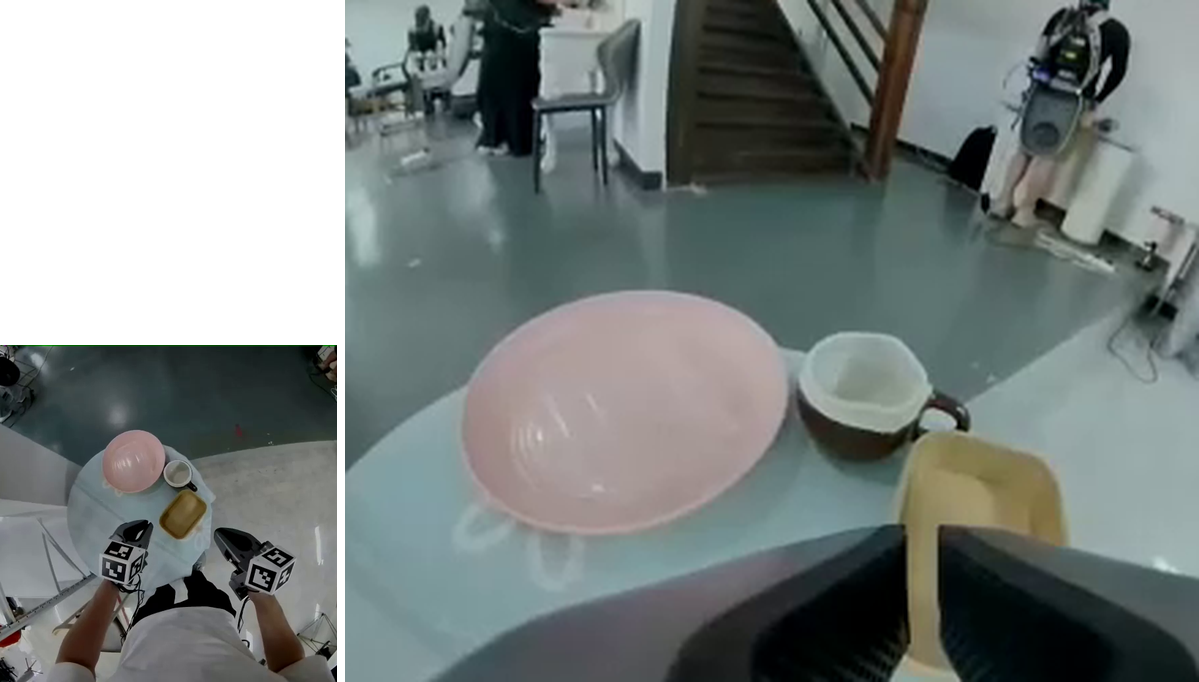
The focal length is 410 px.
**Question:** which of the container at (991, 487) and point (730, 47) does the camera see from farther away
A) point (730, 47) B) the container at (991, 487)
**Answer:** A)

**Question:** How far back from the lens is point (1007, 308)?
A) 1.43 m B) 2.43 m
**Answer:** A)

**Question:** How far is point (1037, 212) from me, looking through this camera?
A) 2.45 m B) 1.49 m
**Answer:** A)

**Question:** Distance of point (1123, 397) from the lens?
A) 0.85 m B) 0.54 m C) 1.35 m
**Answer:** C)

**Question:** How far from the camera would you say point (789, 264) is?
A) 1.60 m B) 2.69 m
**Answer:** A)

**Question:** What distance is point (1083, 314) from the camera at?
A) 1.43 m B) 0.74 m
**Answer:** A)

